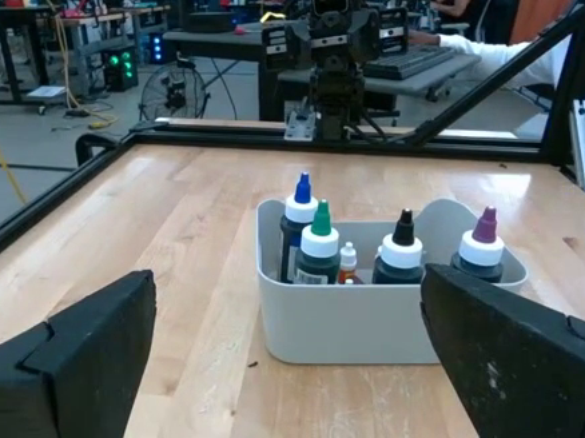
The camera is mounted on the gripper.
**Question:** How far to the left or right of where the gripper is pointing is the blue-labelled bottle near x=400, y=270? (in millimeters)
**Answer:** right: 96 mm

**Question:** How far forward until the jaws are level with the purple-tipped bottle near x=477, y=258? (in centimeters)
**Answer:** 16.7 cm

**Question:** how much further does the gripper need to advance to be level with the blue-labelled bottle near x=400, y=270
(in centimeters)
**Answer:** 16.8 cm

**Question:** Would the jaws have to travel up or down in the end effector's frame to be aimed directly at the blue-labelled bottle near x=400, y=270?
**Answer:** down

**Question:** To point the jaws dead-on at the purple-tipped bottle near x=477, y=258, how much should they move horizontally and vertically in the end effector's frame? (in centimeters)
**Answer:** right: 14.8 cm; down: 8.1 cm

